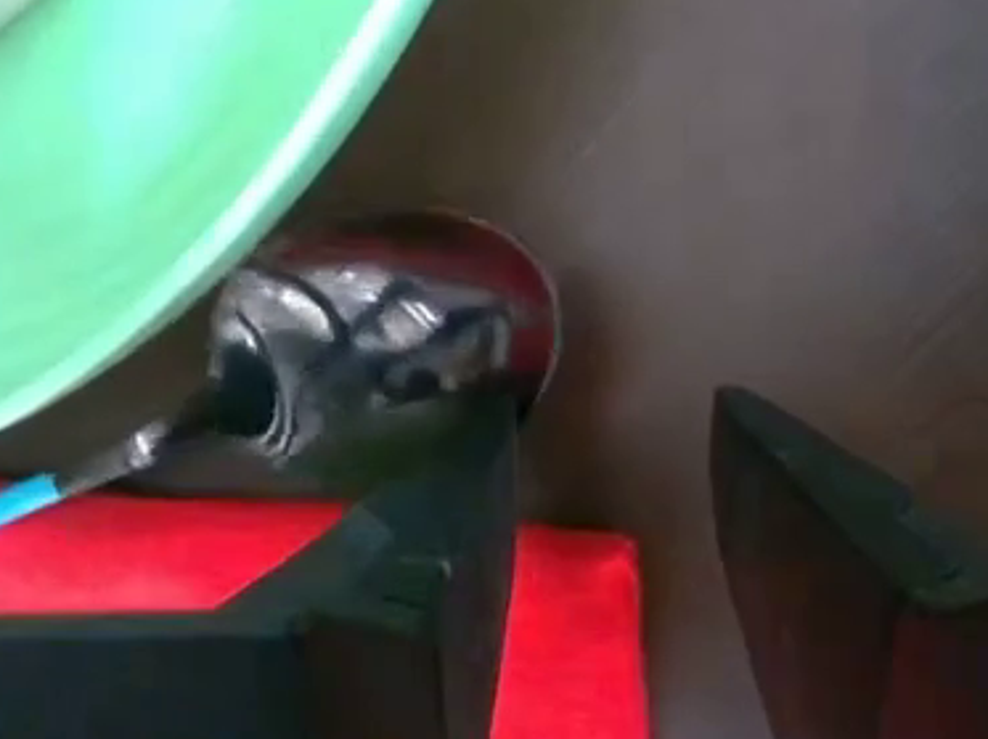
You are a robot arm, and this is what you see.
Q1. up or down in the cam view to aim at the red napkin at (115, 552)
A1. down

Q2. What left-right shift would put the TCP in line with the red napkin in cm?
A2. left by 7.8

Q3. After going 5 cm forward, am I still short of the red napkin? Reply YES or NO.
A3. NO

